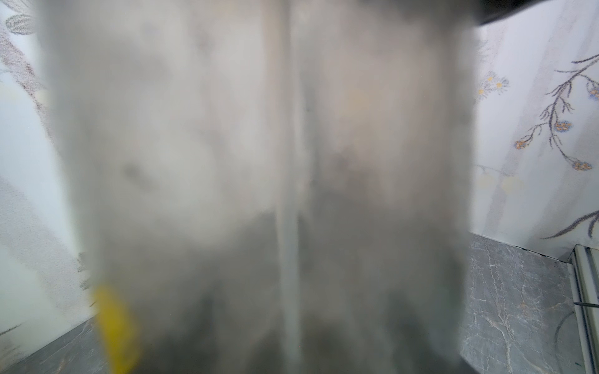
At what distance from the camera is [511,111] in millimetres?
454

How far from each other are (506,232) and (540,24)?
42.6 cm

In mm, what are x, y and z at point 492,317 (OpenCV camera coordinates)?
(321, 213, 356)

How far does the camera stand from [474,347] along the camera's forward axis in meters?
0.32

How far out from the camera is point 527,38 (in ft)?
1.33

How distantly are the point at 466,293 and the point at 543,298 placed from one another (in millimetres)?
129

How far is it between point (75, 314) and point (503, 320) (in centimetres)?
80.0

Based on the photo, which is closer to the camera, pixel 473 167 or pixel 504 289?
pixel 504 289

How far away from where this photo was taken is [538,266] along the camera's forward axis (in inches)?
17.09

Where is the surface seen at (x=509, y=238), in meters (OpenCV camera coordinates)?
(0.520, 0.128, 0.531)

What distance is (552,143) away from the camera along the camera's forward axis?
43.3 cm

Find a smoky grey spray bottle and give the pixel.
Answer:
[200,162]

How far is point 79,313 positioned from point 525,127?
1.00m

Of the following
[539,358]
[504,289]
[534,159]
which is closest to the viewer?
[539,358]

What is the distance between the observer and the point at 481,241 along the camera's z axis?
1.652 ft

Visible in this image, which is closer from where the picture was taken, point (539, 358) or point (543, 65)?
point (539, 358)

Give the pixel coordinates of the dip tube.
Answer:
[289, 246]

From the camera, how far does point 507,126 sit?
466 millimetres

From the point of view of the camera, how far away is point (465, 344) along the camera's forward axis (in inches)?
12.93
